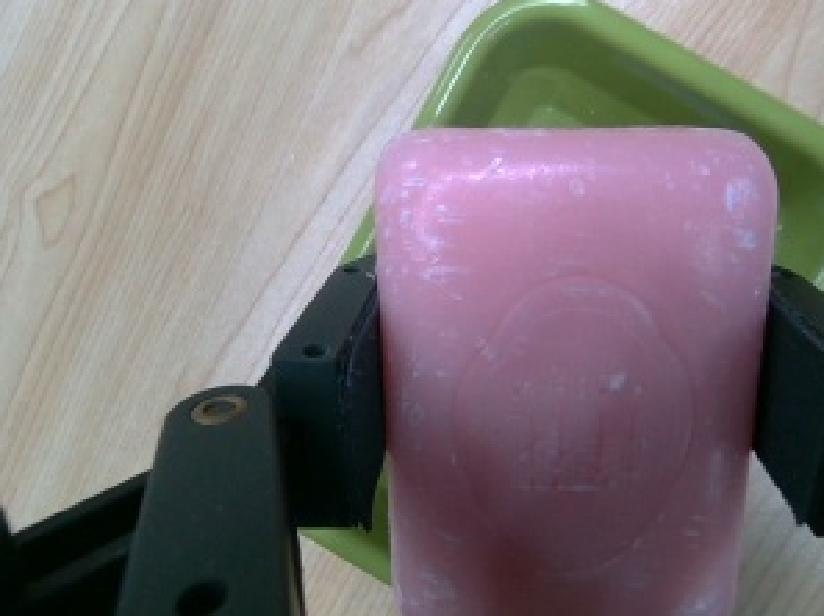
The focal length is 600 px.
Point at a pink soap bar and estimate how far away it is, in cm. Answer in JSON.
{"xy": [575, 242], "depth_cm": 7.3}
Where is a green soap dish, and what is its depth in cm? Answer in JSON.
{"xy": [559, 65], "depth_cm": 13.3}
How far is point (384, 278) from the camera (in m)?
0.078
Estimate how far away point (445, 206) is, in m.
0.073
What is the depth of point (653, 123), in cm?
13.8
